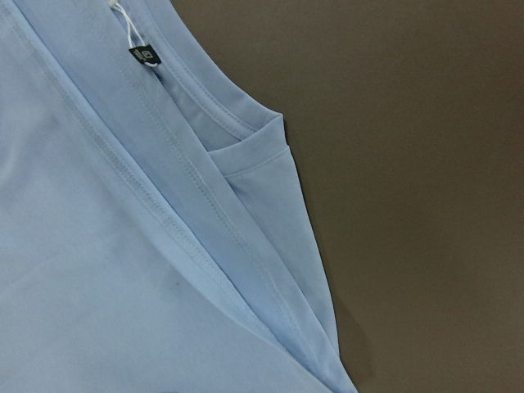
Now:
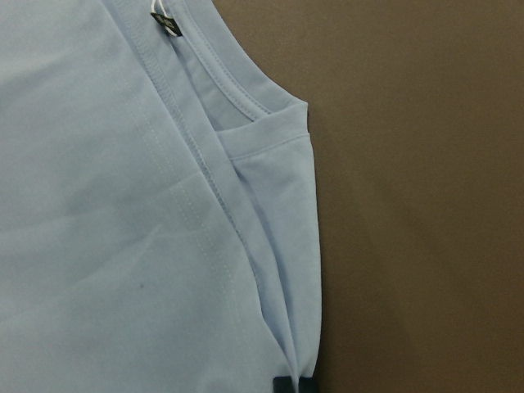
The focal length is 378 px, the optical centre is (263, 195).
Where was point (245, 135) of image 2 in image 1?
[234, 154]
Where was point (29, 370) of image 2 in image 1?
[117, 347]
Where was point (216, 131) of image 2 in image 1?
[209, 152]
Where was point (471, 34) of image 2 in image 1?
[443, 13]
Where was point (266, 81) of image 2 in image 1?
[243, 97]
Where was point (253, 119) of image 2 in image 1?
[239, 138]
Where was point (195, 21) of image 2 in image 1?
[170, 45]
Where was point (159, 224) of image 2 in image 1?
[180, 238]
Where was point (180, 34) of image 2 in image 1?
[159, 61]
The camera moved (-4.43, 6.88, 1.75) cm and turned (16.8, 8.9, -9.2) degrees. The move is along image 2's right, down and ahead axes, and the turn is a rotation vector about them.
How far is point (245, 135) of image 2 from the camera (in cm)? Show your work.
In image 1: (234, 154)
Lens distortion: small
Without the rotation = (234, 154) rotated by (-16.8, -8.9, 9.2) degrees = (171, 257)
Parallax in y = 257 - 135 = 122 px
Pixels from centre = 257 - 195 = 62 px
Depth = (focal length × move down - pixels from centre × move ahead) / parallax = (378 × 6.88 - 62 × 1.75) / 122 = (2600.64 - 108.5) / 122 = 2492.14 / 122 = 20.4 cm
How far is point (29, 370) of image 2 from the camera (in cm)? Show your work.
In image 1: (117, 347)
Lens distortion: small
Without the rotation = (117, 347) rotated by (-16.8, -8.9, 9.2) degrees = (-32, 480)
Parallax in y = 480 - 370 = 110 px
Pixels from centre = 480 - 195 = 285 px
Depth = (focal length × move down - pixels from centre × move ahead) / parallax = (378 × 6.88 - 285 × 1.75) / 110 = (2600.64 - 498.75) / 110 = 2101.89 / 110 = 19.1 cm
